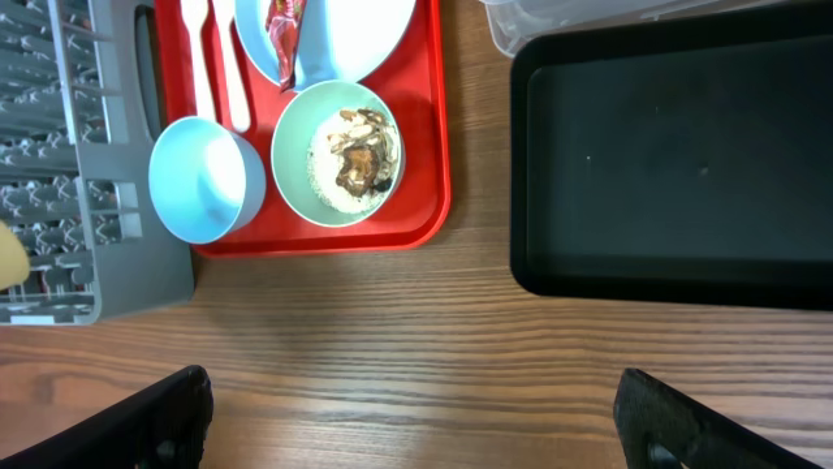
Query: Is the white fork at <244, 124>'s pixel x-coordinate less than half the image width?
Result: yes
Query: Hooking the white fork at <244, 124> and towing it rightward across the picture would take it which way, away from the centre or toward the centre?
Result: toward the centre
